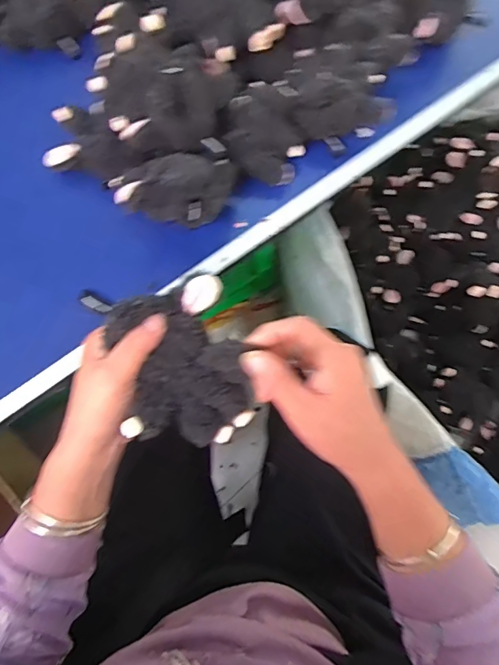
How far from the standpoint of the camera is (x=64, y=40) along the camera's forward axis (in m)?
0.60

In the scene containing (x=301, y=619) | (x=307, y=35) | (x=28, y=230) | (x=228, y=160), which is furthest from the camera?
(x=28, y=230)

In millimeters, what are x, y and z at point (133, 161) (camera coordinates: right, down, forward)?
(-128, -189, 503)

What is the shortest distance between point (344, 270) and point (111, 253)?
1.470ft

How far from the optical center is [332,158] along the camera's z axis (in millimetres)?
549

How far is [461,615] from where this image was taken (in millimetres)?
327

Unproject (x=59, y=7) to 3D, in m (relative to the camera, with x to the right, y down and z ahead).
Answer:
(-0.243, -0.416, 0.583)

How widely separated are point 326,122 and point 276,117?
0.259ft

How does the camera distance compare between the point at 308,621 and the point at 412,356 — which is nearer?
the point at 308,621

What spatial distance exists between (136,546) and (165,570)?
4.6 centimetres

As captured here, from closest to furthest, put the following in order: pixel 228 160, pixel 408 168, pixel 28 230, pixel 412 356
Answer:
pixel 228 160 < pixel 28 230 < pixel 412 356 < pixel 408 168

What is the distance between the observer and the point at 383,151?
0.54m

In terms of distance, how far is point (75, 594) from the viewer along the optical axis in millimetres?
386

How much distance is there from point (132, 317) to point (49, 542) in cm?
19.6

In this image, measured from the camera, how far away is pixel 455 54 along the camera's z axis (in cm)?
70.3

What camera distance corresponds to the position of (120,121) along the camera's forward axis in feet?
1.56

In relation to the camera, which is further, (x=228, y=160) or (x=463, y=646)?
(x=228, y=160)

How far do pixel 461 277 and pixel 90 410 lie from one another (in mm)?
838

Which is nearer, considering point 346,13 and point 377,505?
point 377,505

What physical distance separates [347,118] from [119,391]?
42.7 centimetres

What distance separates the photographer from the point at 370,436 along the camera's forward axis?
33.4cm

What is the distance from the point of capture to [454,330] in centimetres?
94.0

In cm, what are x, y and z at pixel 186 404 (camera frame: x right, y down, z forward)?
(-4.8, 5.6, 35.2)
